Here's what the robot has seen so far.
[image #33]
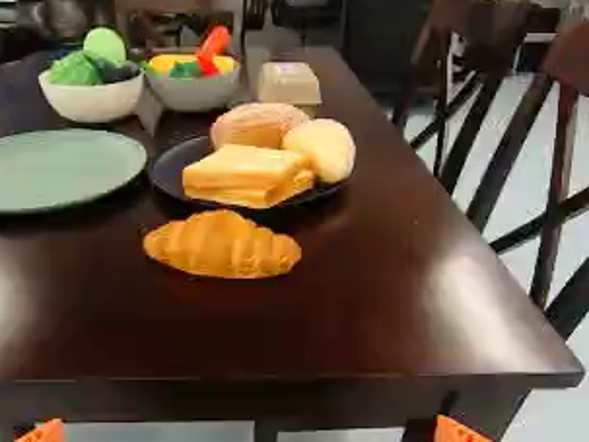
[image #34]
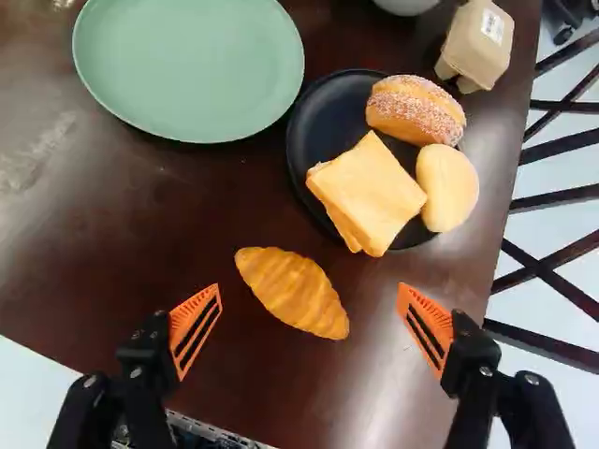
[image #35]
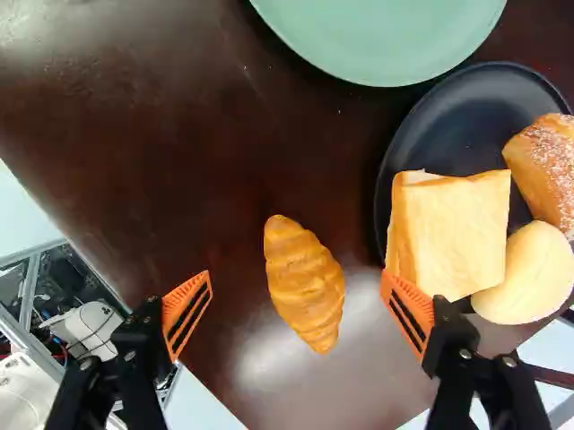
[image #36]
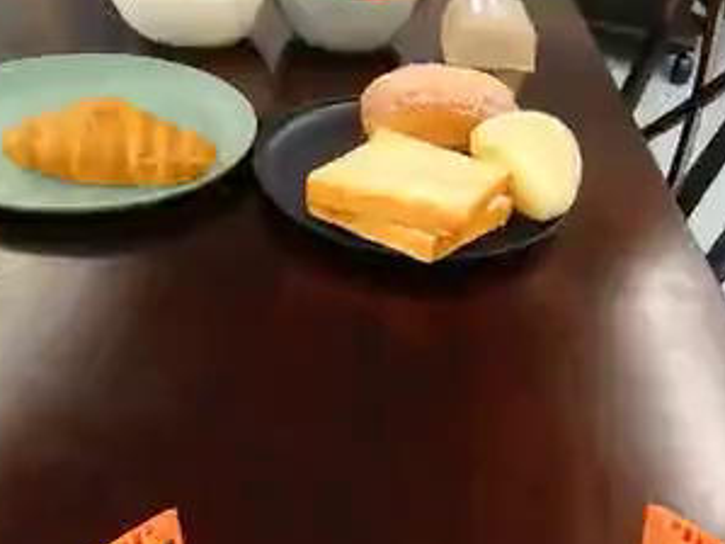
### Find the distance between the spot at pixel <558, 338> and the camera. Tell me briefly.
35.7 centimeters from the camera.

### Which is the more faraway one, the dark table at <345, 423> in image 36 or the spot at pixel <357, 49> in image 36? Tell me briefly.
Looks like the spot at pixel <357, 49> in image 36.

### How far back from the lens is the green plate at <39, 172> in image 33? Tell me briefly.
Estimated at 57.7 centimeters.

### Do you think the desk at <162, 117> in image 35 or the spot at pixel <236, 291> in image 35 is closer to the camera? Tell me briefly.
It's the desk at <162, 117> in image 35.

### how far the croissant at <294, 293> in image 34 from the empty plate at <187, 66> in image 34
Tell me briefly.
I get 28.5 centimeters.

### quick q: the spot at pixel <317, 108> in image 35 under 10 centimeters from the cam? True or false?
False

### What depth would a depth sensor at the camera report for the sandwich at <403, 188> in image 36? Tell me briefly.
The camera is 39.2 centimeters from the sandwich at <403, 188> in image 36.

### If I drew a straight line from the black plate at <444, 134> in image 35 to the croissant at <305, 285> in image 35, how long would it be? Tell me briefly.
About 19.5 centimeters.

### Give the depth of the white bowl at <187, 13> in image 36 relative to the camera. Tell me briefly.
It's roughly 64.1 centimeters from the lens.

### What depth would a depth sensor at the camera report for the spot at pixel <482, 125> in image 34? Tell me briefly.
It's 37.1 centimeters away.

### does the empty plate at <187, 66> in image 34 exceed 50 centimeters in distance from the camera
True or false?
False

